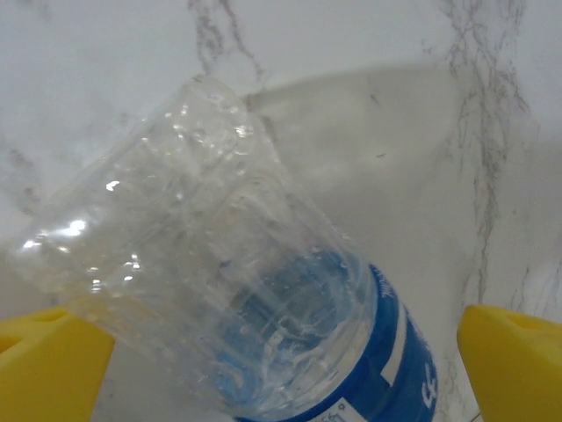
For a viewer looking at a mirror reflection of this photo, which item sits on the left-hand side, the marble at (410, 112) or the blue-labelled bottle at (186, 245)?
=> the marble
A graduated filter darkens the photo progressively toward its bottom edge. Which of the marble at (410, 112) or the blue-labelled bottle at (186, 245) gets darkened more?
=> the blue-labelled bottle
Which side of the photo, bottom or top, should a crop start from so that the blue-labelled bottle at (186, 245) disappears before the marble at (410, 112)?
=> bottom
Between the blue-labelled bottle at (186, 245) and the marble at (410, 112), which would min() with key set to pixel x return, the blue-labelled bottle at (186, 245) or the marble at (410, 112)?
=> the blue-labelled bottle
